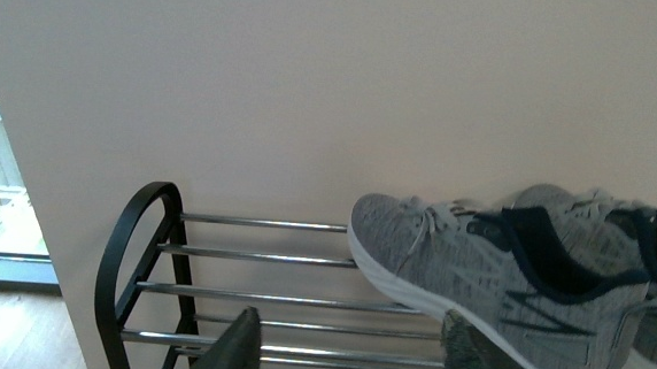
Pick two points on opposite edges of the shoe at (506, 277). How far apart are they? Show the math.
Physical size ≈ 23.8 cm
Edge pixels: (371, 194), (627, 352)
Apparent size = √((627 - 371)² + (352 - 194)²) = 301 px
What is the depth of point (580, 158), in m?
0.489
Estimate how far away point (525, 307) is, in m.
0.315
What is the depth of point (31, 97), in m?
0.487
